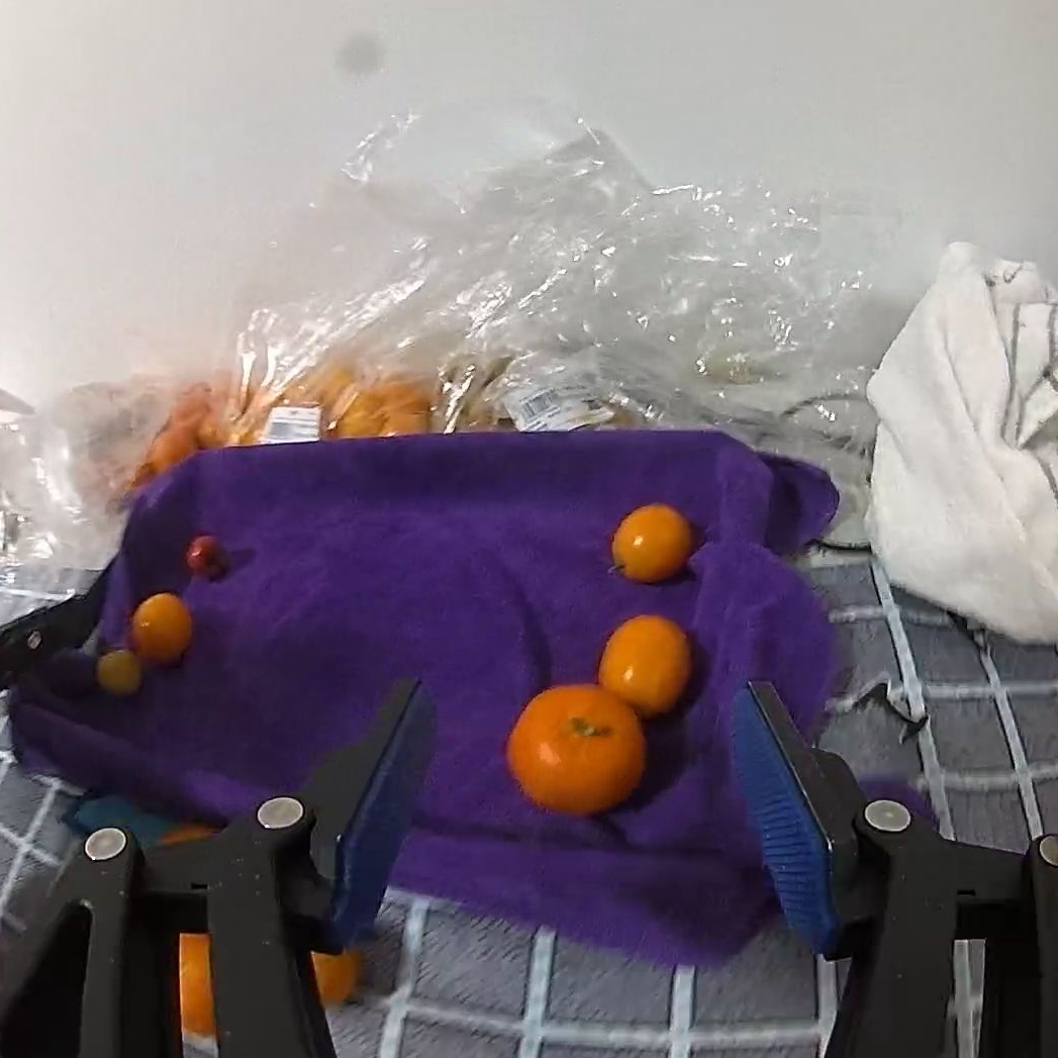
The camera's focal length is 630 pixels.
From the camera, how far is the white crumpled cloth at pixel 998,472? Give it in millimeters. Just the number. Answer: 196
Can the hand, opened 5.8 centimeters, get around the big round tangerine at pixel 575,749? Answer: yes
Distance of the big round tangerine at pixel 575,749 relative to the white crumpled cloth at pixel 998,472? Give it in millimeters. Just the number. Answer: 182
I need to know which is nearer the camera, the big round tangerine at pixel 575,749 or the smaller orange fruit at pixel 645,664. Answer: big round tangerine
